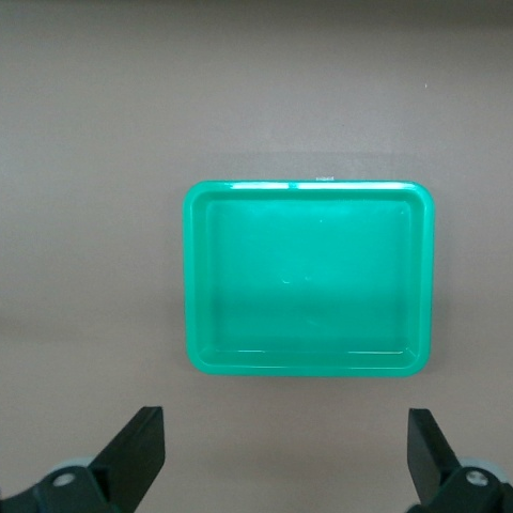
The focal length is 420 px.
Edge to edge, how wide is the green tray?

0.332 m.

